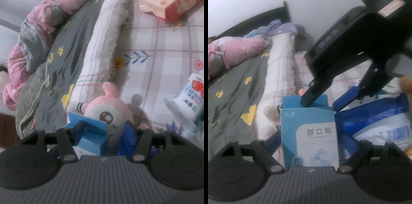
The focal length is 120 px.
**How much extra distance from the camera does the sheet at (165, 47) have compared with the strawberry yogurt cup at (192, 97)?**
about 0.088 m

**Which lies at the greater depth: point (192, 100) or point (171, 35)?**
point (171, 35)

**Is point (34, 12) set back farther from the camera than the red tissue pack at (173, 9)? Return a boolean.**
true

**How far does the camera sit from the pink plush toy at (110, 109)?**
about 0.175 m

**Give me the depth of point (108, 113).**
about 0.173 m

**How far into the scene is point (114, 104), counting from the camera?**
about 0.179 m

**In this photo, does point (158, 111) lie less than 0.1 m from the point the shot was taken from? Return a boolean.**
false

